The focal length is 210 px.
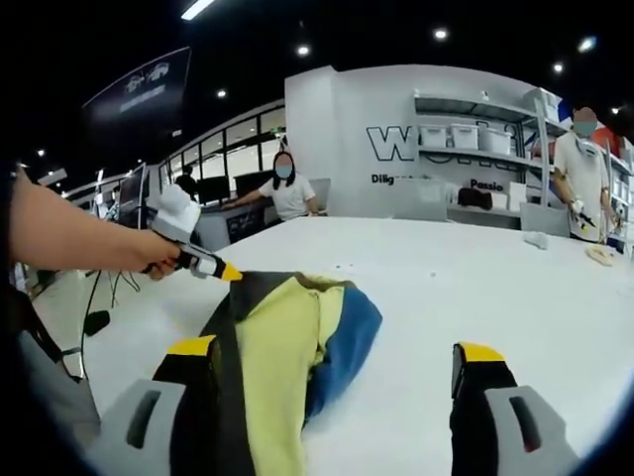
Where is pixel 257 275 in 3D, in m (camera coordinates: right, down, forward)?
(-0.133, 0.048, 0.366)

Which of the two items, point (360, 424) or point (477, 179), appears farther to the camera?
point (477, 179)

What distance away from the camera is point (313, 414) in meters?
0.151

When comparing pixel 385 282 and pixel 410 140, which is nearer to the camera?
pixel 385 282

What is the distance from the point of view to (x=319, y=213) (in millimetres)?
2060

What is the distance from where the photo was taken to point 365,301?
1.137 ft

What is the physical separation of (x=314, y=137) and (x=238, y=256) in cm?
229.3

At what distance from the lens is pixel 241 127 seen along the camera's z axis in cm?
347.7

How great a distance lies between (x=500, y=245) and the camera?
0.562 metres

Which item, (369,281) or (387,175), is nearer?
(369,281)

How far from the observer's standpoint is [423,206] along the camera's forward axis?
1624 mm

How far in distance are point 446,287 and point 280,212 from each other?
194.9 centimetres

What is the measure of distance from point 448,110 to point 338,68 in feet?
5.163

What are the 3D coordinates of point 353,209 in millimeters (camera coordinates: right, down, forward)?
(315, -519, 2752)

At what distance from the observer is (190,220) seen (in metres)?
0.258

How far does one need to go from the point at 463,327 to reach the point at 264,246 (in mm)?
640

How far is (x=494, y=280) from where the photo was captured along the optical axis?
36.9 centimetres

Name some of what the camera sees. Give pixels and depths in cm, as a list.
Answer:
- garment [297, 332]: 27.7 cm
